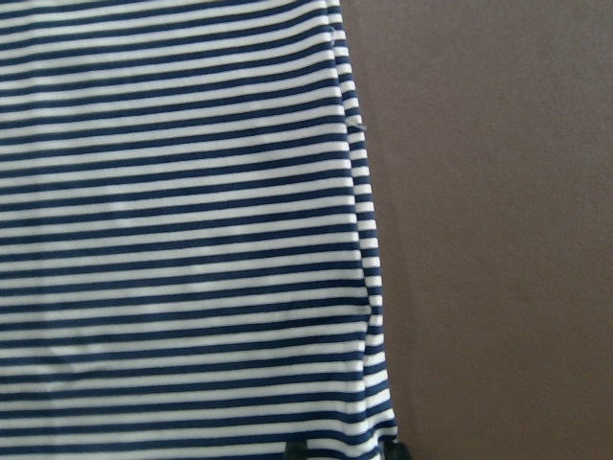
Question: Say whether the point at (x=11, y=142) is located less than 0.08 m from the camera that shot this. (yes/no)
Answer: no

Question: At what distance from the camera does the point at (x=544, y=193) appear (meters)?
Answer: I'd estimate 0.158 m.

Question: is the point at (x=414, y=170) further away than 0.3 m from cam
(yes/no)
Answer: no

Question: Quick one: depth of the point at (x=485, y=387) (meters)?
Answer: Roughly 0.153 m.

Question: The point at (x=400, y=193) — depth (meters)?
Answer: I'd estimate 0.161 m.

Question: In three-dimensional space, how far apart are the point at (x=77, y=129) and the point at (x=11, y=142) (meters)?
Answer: Close to 0.027 m.

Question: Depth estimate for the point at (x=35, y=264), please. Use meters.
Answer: Its depth is about 0.168 m.

